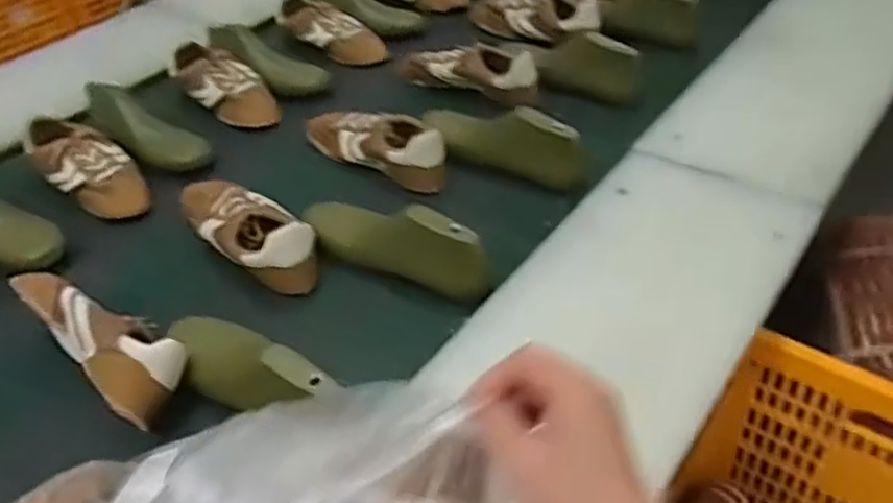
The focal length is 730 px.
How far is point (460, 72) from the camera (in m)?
1.15
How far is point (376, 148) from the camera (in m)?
1.03
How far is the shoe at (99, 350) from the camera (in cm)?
75.6
